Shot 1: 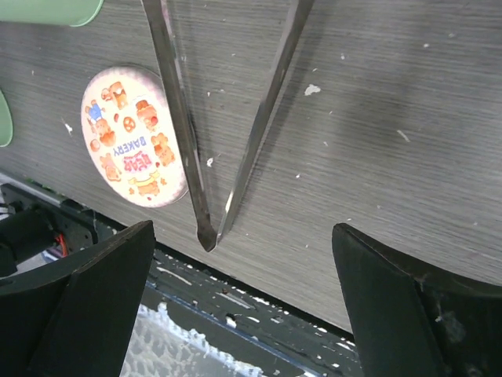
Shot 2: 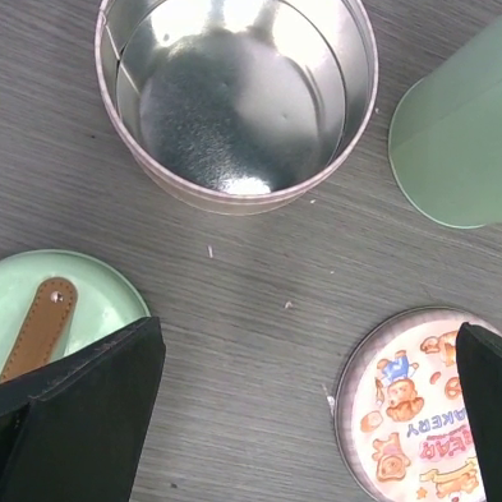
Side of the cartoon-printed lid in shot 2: right.
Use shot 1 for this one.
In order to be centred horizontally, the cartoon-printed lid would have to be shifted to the right.
